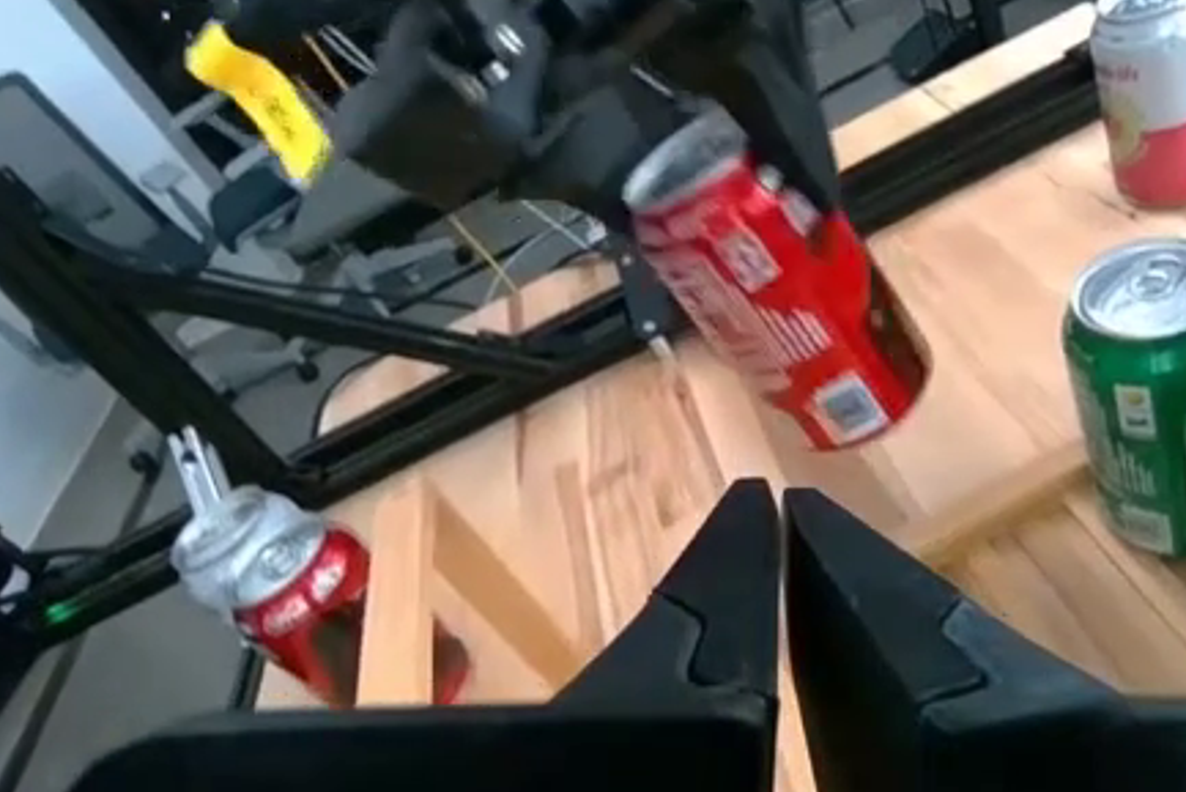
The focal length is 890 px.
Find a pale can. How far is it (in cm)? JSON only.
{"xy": [1154, 34], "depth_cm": 46.9}
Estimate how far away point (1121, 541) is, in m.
0.382
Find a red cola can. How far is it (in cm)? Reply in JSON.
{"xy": [760, 258], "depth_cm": 29.0}
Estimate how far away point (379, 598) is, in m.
0.287
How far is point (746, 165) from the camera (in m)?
0.278
